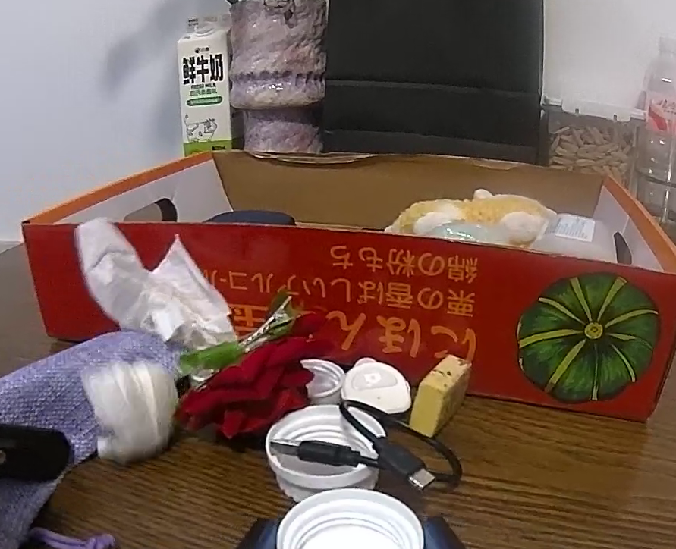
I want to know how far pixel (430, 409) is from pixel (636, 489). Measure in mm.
87 mm
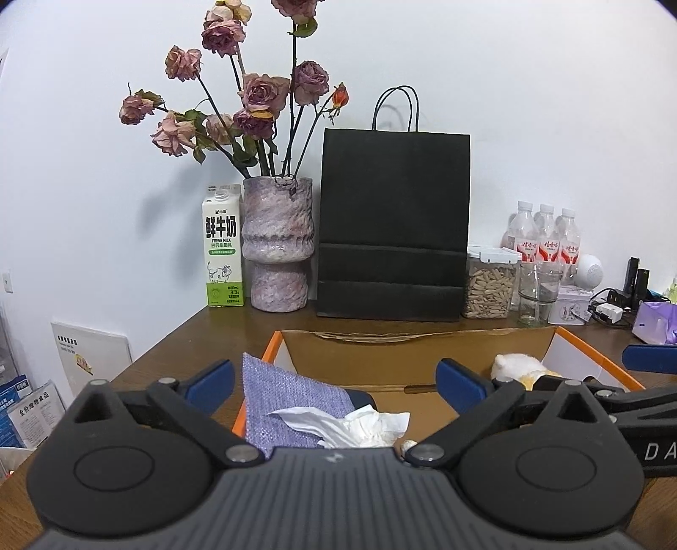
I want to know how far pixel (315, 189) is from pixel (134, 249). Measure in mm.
498 mm
